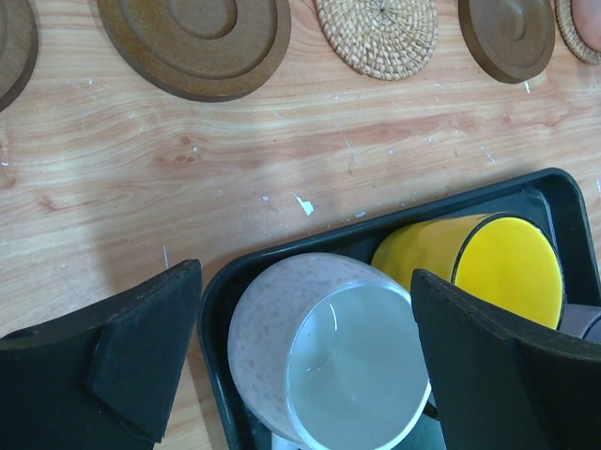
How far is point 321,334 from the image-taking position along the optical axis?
0.23 metres

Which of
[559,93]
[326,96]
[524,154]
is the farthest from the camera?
[559,93]

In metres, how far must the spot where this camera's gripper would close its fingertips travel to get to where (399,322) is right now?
0.07

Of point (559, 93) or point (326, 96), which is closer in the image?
point (326, 96)

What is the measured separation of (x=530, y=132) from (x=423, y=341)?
291mm

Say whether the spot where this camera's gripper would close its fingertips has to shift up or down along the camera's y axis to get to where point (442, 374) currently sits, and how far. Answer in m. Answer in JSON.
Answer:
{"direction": "down", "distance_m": 0.027}

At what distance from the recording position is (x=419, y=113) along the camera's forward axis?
0.28m

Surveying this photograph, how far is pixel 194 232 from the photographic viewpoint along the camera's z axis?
214 millimetres

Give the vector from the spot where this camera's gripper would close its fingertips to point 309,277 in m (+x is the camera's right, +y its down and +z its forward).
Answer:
(0.002, 0.004, 0.015)

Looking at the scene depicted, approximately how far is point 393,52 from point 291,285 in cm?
20.1

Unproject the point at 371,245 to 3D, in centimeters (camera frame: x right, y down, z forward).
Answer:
(4.6, 1.2, 25.9)

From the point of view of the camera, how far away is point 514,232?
21.4 centimetres

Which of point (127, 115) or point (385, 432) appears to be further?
point (127, 115)

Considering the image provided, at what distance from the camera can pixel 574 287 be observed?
0.34 metres

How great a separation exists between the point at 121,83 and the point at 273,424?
0.627 feet

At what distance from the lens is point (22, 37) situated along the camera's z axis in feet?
0.58

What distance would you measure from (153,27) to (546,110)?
0.34m

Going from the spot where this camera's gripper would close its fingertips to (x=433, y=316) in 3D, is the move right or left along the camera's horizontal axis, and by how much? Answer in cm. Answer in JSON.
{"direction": "right", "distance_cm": 4.3}

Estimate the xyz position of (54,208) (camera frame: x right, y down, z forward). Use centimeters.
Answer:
(-12.9, -1.0, 18.6)

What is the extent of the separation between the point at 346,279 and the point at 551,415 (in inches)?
3.91

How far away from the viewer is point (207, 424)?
0.697 ft

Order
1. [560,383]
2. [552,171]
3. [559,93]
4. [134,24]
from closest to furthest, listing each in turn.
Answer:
[560,383], [134,24], [552,171], [559,93]

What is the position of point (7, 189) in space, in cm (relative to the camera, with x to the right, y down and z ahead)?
(-14.8, -1.9, 17.9)

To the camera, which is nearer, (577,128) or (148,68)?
(148,68)

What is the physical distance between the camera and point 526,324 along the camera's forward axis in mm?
89

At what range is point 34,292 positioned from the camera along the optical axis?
0.596 feet

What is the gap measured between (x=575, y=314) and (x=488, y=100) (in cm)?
18.5
